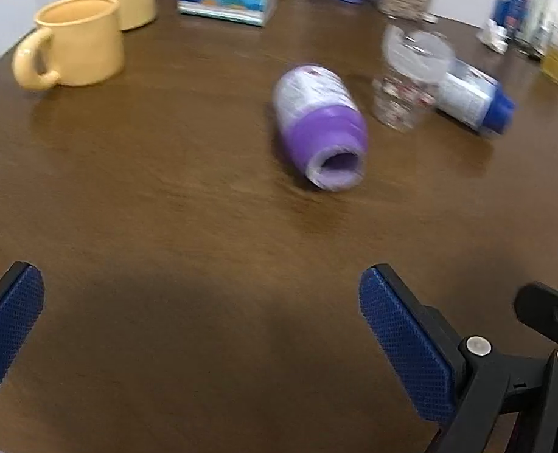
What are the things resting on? A brown tabletop.
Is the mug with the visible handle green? No, the mug with the visible handle is yellow.
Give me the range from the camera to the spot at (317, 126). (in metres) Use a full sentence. Seen from the camera, the spot at (317, 126) lies at a depth of 0.254 metres.
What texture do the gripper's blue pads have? The blue pads have a fine grid-like texture.
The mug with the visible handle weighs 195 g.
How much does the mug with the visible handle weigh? The mug with the visible handle weighs 195 g.
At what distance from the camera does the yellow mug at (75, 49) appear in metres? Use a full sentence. The distance from the camera to the yellow mug at (75, 49) is 0.301 metres.
